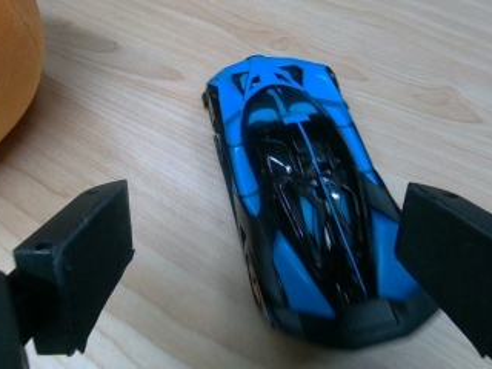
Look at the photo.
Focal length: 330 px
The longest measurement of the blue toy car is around 14 cm.
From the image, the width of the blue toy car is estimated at 6 cm.
